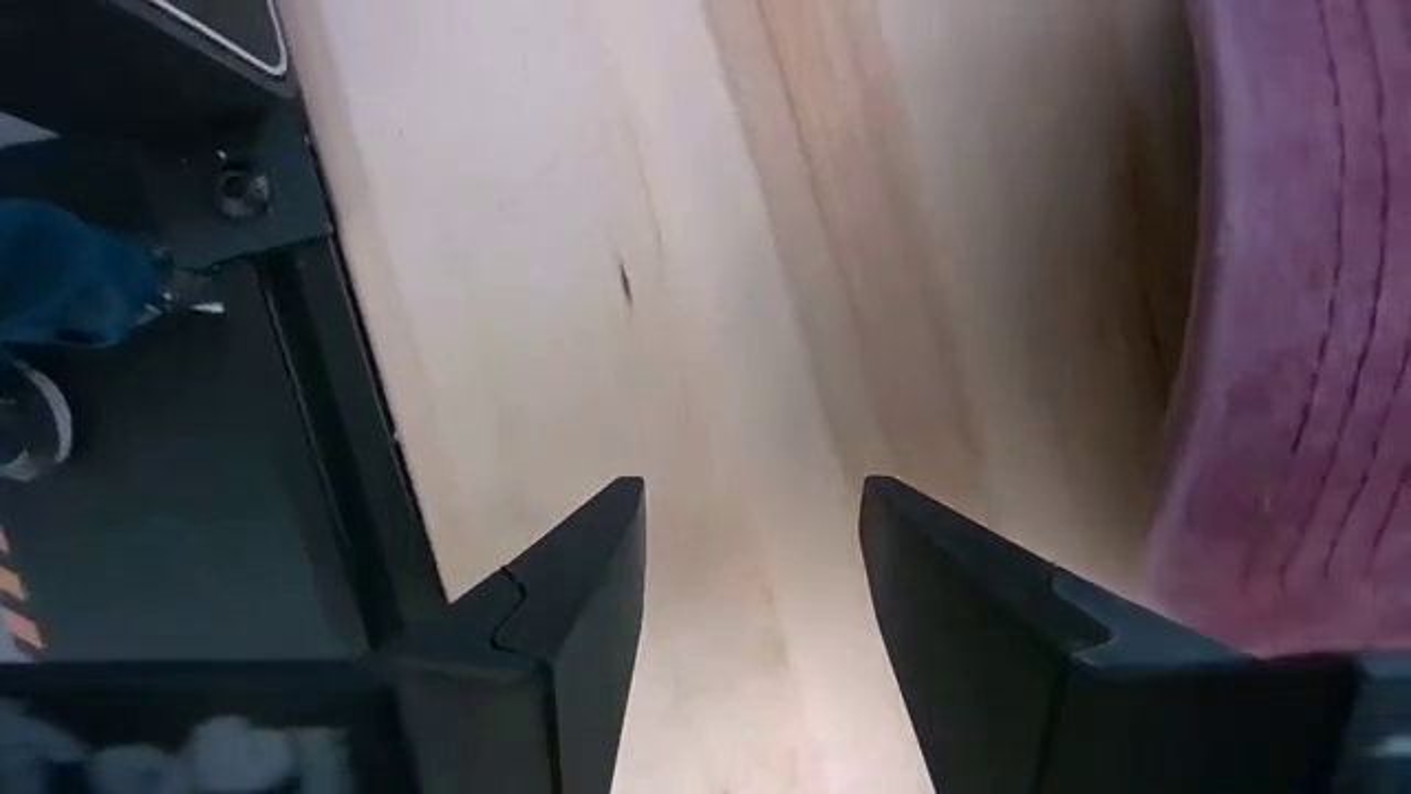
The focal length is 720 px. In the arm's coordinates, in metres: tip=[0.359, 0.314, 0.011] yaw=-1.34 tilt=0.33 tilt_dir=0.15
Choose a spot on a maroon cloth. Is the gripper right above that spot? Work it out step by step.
Maroon cloth: at (1282, 541)
Spot straight below the gripper: (759, 502)
Offset right in the image ≈ 0.071 m
Offset up in the image ≈ 0.000 m
Image right, in the arm's axes = (cos(yaw), sin(yaw)) = (cos(-1.34), sin(-1.34)) = (0.229, -0.973)
Image up, in the arm's axes = (-sin(yaw), cos(yaw)) = (0.973, 0.229)
Move = offset right · image right + offset up · image up = 0.071 · (0.229, -0.973) + 0.000 · (0.973, 0.229) = (0.016, -0.069) m
Target = tip + move = (0.359, 0.314) + (0.016, -0.069) = (0.375, 0.245) m
Length of the move = √(0.016² + (-0.069)²) = 0.071 m
Lined up (within 0.02 m)? 0.071 ≥ 0.02, so no
